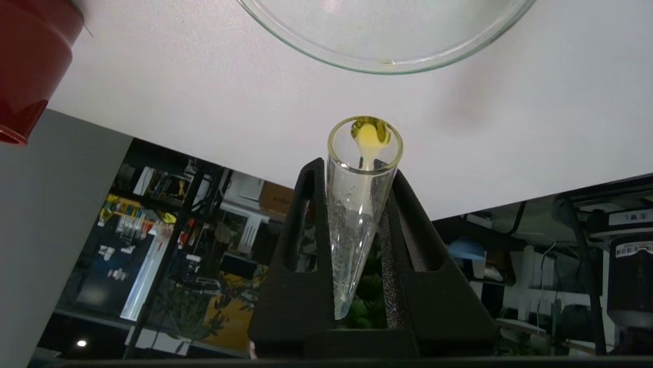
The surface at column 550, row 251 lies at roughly 2.683 metres from the camera.
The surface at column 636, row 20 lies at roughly 0.118 metres from the camera.
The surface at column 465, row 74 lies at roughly 0.168 metres from the camera.
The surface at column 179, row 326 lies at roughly 2.898 metres from the camera.
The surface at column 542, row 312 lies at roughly 2.588 metres from the camera.
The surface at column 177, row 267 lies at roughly 2.375 metres from the camera.
